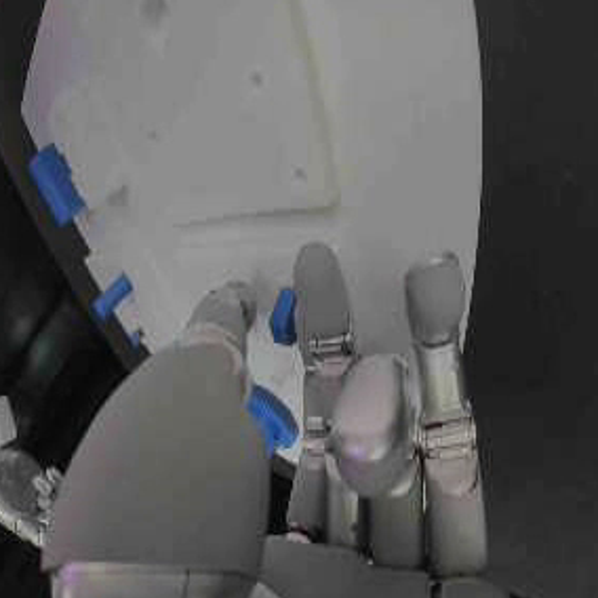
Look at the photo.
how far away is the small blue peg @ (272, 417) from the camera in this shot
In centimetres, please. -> 21.2 cm.
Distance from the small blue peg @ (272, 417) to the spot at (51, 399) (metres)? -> 1.296 m.
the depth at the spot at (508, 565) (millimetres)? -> 170 mm.
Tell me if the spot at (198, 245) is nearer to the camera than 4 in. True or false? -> False.
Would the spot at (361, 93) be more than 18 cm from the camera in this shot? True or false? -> False.
